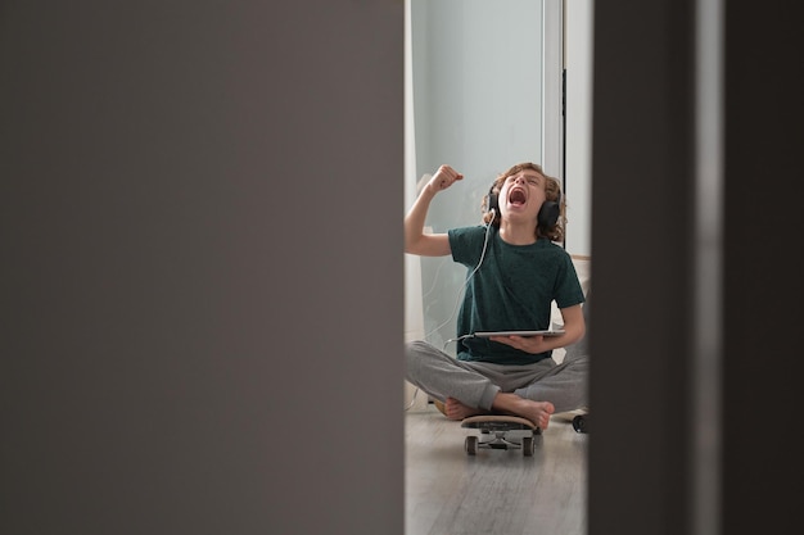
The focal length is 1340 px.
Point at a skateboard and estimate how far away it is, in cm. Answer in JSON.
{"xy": [501, 434], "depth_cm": 340.8}
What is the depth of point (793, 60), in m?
1.524
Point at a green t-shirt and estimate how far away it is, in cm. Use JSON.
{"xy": [509, 291], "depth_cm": 383.4}
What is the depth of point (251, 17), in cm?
176.5
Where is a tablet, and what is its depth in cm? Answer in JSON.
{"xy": [519, 332], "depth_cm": 362.2}
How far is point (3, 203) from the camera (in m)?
1.765
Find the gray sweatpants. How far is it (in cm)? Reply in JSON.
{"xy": [501, 376], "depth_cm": 369.2}
